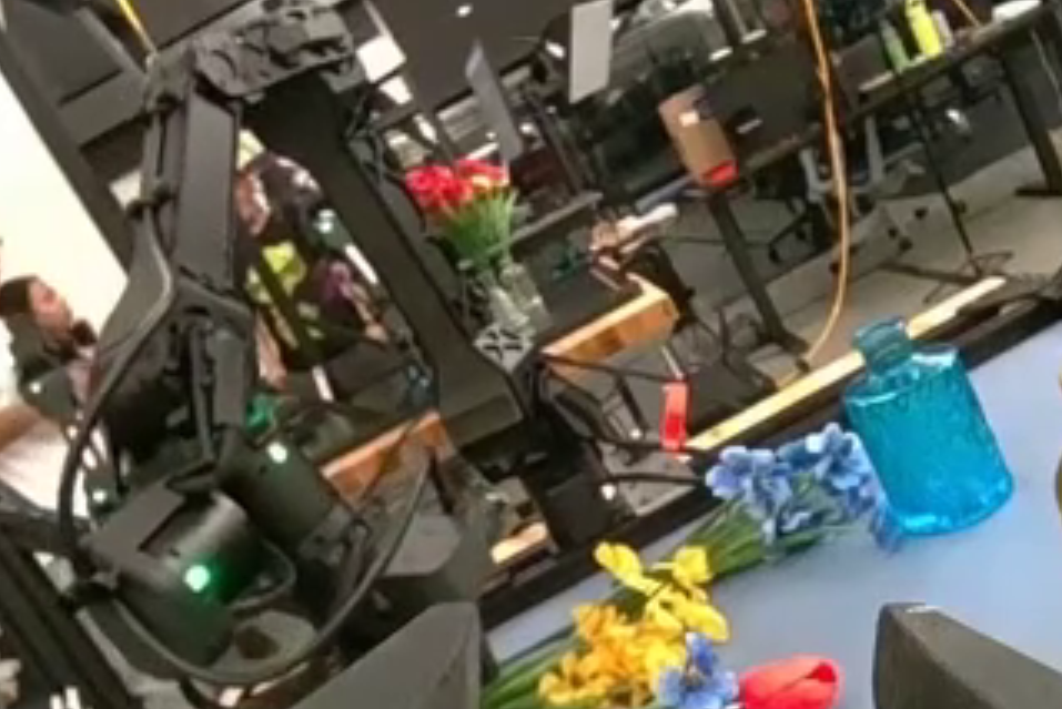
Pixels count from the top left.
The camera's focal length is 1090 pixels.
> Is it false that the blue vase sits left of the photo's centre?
yes
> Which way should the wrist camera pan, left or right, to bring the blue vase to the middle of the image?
right
